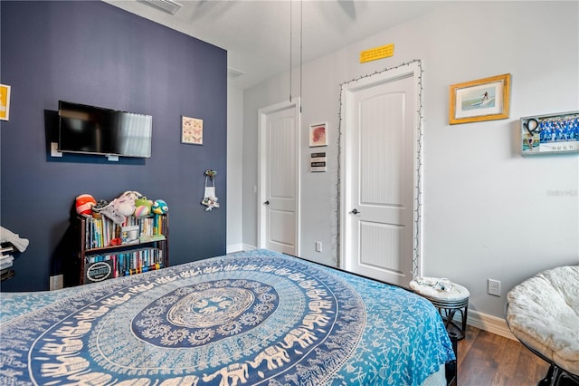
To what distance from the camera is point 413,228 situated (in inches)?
99.0

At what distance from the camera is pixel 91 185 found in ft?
7.48

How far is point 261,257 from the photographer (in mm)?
1840

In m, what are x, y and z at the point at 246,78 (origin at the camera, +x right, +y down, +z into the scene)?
(-0.63, -1.67, 3.93)

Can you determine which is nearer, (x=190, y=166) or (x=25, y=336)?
(x=25, y=336)

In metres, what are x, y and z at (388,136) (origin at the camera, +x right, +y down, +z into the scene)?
(1.01, -0.58, 2.75)

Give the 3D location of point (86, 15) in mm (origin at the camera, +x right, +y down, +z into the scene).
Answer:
(-1691, -1473, 2238)

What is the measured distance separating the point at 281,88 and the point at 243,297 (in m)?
3.19

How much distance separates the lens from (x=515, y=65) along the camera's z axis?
200 centimetres

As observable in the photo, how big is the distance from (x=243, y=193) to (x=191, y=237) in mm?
1614

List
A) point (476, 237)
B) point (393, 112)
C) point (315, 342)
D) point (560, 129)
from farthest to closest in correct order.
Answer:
point (393, 112) → point (476, 237) → point (560, 129) → point (315, 342)

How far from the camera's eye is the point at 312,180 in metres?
3.39

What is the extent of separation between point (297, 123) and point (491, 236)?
95.2 inches

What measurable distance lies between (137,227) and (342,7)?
2614mm

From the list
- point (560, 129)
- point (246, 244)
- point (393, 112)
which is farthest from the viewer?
point (246, 244)

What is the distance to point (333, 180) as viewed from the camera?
10.4ft

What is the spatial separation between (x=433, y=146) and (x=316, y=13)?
160 centimetres

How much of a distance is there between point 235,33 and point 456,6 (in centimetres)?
203

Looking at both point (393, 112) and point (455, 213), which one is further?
point (393, 112)

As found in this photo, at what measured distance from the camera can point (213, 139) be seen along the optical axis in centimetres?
307

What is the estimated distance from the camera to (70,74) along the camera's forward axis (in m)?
2.17

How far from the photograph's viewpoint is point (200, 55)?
2939 millimetres

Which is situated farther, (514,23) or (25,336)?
(514,23)
